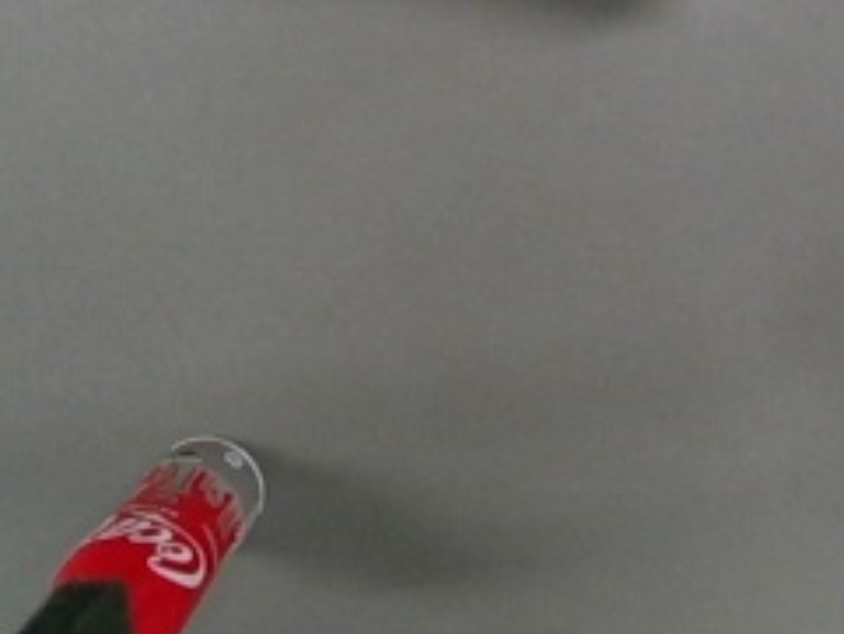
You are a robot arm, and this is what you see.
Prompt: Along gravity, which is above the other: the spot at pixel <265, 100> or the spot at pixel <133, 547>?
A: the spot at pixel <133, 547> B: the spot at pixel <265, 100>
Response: A

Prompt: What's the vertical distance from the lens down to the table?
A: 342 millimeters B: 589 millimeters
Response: B

